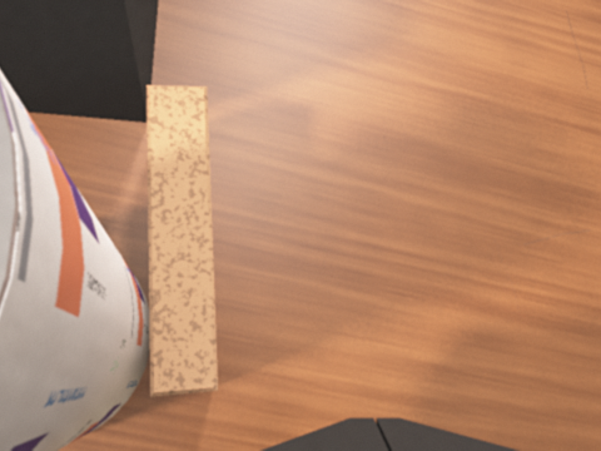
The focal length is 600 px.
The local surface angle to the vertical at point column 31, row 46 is 0 deg.
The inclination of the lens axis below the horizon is 73 deg.
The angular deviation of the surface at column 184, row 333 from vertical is 90 deg.
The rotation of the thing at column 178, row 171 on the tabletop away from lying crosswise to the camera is 86 deg.
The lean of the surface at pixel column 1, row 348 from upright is 0 deg.
